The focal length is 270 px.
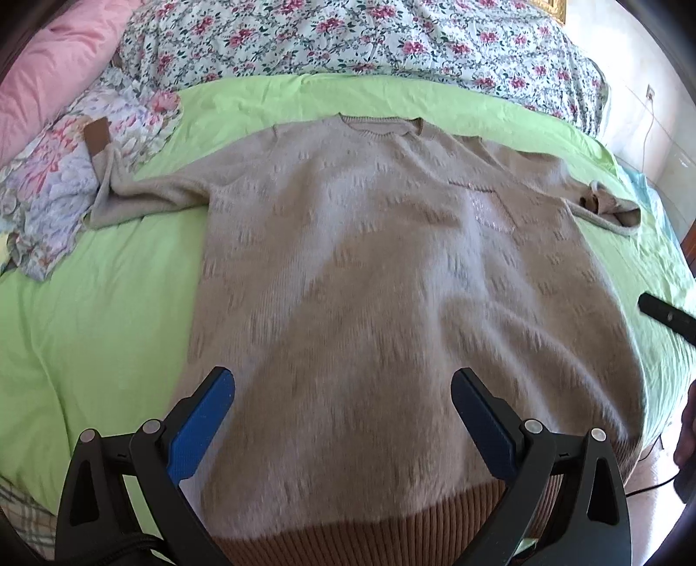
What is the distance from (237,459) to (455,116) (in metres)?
0.621

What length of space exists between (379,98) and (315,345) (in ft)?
1.587

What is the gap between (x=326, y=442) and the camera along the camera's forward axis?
0.125 metres

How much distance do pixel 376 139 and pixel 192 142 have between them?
322mm

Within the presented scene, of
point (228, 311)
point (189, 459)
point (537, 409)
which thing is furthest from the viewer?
point (228, 311)

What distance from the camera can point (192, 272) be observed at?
0.708ft

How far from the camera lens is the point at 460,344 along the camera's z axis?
0.520 ft

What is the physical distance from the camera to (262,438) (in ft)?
0.432

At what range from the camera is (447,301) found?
0.177 metres

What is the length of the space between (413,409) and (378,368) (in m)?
0.030

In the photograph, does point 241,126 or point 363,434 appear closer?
point 363,434

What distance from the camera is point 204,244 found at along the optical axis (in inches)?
8.96

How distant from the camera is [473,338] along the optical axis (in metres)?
0.160

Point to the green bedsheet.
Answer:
(96,314)

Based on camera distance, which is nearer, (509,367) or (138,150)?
(509,367)

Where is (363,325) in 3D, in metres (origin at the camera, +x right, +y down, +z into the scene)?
(0.012, 0.020, 0.158)

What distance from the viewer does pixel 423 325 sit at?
151 mm

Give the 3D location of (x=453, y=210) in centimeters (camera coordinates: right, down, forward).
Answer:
(10.9, -8.0, 24.0)
